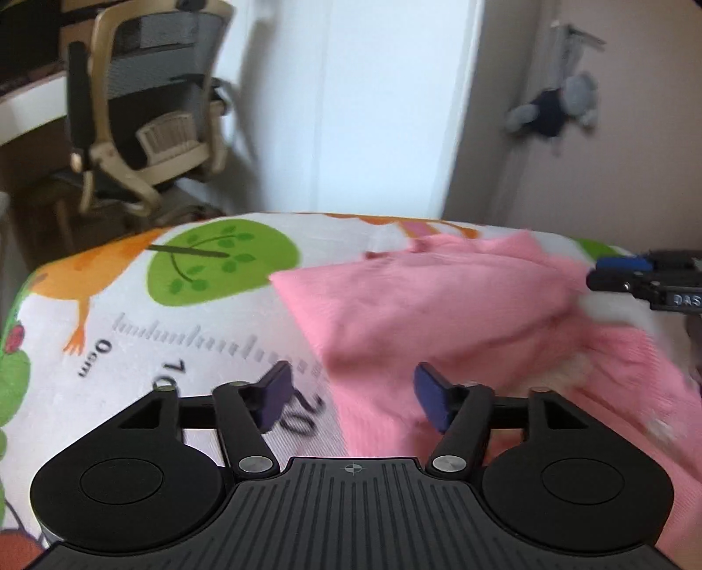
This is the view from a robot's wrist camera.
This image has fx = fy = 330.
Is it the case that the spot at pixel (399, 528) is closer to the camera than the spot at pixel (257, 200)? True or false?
true
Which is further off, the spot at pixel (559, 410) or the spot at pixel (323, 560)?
the spot at pixel (559, 410)
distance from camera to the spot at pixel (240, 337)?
0.212 m
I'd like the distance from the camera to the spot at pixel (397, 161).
0.731 m
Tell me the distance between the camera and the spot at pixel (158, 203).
0.722 m
